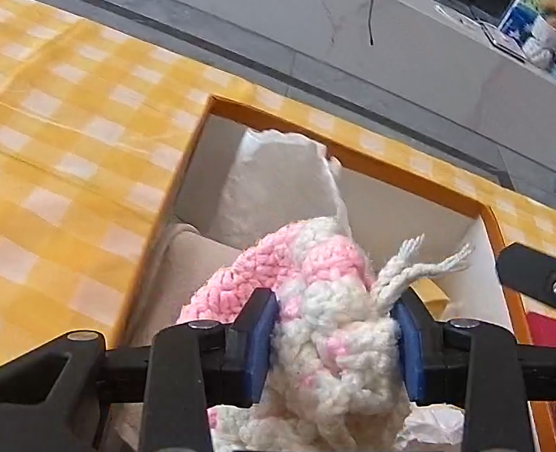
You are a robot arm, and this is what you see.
> For the surface at (534, 155) and the box at pixel (493, 226), which is farther from the camera? Reply in plain English.
The surface at (534, 155) is farther.
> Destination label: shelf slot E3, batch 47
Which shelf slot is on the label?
The label gives shelf slot E3.
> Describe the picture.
A gripper holds a pink and white crocheted item over an open box on a yellow and white checkered cloth.
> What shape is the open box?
Rectangular
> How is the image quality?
The scene is bright enough to see clearly, but the image looks slightly soft.
